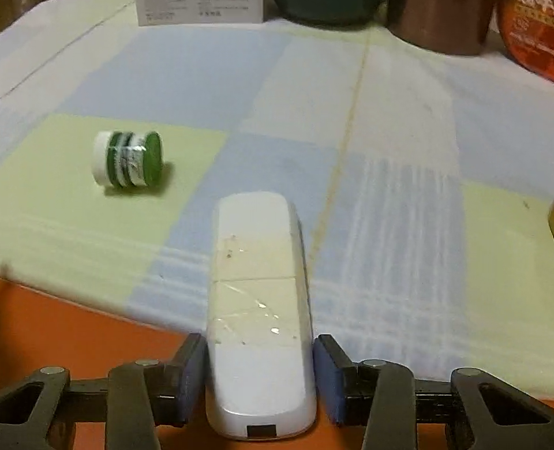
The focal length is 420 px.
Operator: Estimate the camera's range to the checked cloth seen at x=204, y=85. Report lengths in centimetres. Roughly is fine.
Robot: 32 cm
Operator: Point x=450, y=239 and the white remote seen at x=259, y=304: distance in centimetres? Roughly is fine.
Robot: 12 cm
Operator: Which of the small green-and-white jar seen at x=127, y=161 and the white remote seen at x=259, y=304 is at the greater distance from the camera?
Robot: the small green-and-white jar
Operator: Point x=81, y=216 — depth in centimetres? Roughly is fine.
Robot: 22 cm
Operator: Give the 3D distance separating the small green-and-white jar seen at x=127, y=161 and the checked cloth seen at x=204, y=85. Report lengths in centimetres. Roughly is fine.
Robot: 13 cm
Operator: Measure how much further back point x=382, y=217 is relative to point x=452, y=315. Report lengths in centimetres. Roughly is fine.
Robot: 4 cm
